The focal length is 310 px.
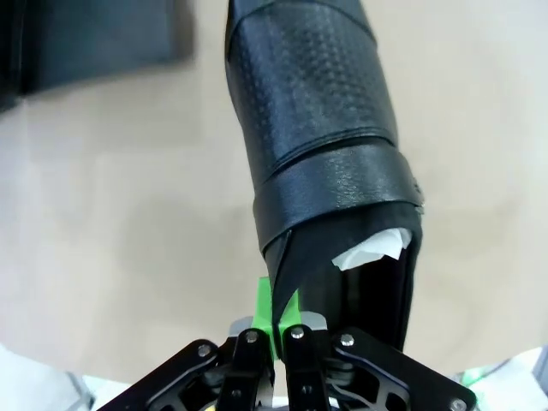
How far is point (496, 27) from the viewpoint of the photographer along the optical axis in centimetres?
23.1

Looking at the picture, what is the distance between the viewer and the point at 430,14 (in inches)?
9.21

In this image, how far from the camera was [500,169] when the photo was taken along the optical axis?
0.27 m

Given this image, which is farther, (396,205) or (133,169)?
(133,169)

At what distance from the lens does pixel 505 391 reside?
0.43 metres

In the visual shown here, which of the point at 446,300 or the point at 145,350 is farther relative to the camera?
the point at 145,350

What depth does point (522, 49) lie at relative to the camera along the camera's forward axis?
9.25 inches

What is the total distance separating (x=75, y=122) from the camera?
10.52 inches

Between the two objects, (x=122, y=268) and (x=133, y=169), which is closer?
(x=133, y=169)

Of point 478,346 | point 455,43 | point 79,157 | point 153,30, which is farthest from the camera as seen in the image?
point 478,346

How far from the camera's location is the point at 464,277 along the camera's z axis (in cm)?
30.8

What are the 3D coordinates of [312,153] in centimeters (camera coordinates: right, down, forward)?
(1.3, -2.0, 10.7)

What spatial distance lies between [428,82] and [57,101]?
0.38m

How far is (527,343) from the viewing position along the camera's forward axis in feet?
1.12

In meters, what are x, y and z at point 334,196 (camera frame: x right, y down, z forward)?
(0.019, -0.005, 0.102)

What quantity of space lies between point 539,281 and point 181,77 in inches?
19.92

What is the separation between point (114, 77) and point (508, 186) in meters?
0.43

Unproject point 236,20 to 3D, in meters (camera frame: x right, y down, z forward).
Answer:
(-0.018, -0.084, 0.120)

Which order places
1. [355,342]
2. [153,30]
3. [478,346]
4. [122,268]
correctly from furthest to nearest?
1. [478,346]
2. [122,268]
3. [153,30]
4. [355,342]

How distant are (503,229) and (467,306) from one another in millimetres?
104

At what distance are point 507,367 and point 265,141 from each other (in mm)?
720

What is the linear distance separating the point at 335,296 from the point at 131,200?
0.762ft

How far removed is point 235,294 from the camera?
1.031 ft
